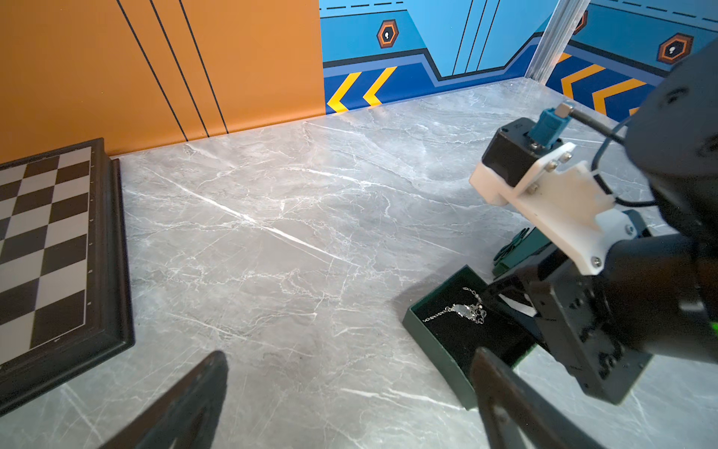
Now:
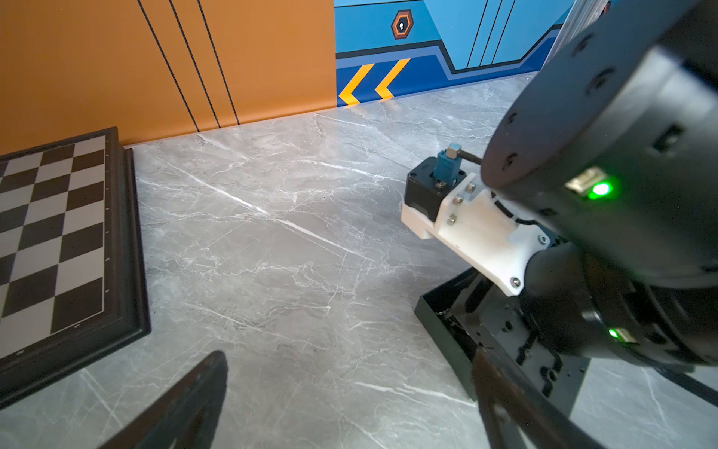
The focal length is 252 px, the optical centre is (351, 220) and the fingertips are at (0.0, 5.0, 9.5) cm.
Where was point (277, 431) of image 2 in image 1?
[261, 441]
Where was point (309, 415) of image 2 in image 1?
[295, 424]
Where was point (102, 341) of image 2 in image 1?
[84, 354]
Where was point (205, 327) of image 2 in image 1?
[190, 337]
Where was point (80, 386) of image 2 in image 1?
[60, 402]
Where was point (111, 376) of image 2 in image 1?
[93, 391]
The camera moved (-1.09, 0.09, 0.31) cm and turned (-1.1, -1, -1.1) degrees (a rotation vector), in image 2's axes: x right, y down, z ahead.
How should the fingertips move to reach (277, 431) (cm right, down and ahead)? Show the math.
Same point in image 1: (261, 441)
Lens distortion: small, but non-square pixels can throw off triangulation
Depth by eye ≈ 19.3 cm
Right of the camera ≈ -5.7 cm
Down from the camera ≈ 15.2 cm
Offset = (right, down, depth) - fingertips = (-5.7, 15.2, 19.3) - (0.0, 5.0, 9.5) = (-5.7, 10.2, 9.8) cm
If I closed now, would that point be between the fingertips? no
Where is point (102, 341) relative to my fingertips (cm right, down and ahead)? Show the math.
Same point in image 1: (84, 354)
Lens distortion: small
Corrected for the turn = (84, 354) rotated by (1.1, 1, 1.1) degrees = (93, 341)
Parallax in x = 93 - 102 = -9 px, too small to triangulate
Depth by eye ≈ 21.7 cm
Right of the camera ≈ -21.5 cm
Down from the camera ≈ 9.8 cm
Offset = (right, down, depth) - fingertips = (-21.5, 9.8, 21.7) - (0.0, 5.0, 9.5) = (-21.5, 4.8, 12.2) cm
If I closed now, would that point be between the fingertips? no
